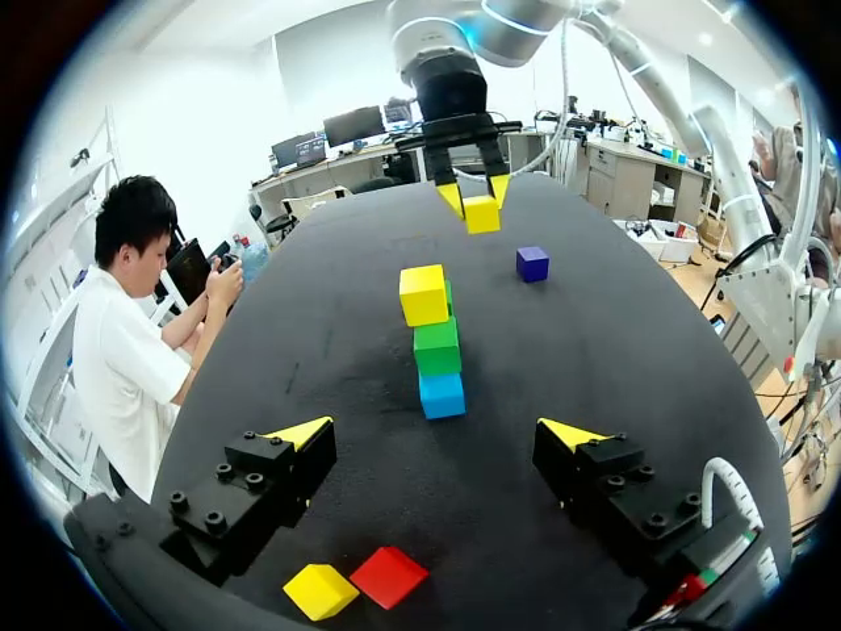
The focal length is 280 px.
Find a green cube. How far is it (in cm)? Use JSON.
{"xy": [436, 351], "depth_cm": 18.5}
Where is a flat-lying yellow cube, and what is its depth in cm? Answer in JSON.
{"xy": [480, 209], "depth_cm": 24.0}
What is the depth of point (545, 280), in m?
0.31
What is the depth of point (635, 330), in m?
0.23
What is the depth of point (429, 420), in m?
0.21
